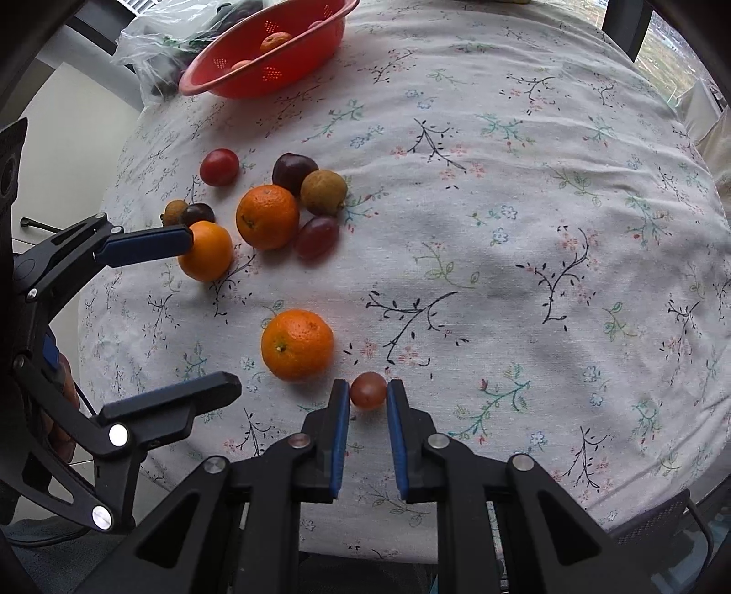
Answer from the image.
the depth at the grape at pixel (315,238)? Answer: 14.4 cm
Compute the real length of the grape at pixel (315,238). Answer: 2.9 cm
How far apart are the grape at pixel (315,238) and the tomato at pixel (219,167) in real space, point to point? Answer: 10.9 cm
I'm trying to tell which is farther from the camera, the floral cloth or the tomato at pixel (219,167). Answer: the tomato
